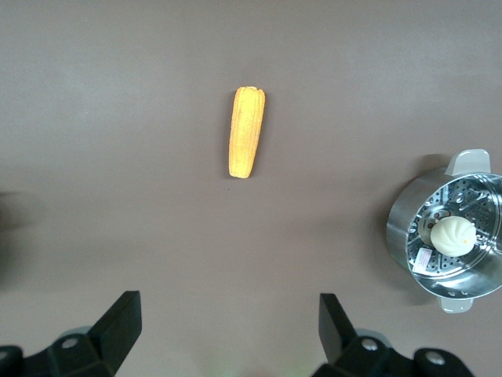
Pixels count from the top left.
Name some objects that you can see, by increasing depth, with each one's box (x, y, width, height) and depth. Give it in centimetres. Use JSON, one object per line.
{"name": "yellow corn cob", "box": [229, 86, 36, 92], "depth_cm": 49.6}
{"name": "white garlic bulb", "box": [431, 216, 45, 41], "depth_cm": 56.5}
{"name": "metal steamer pot", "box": [387, 149, 115, 164], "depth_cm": 57.6}

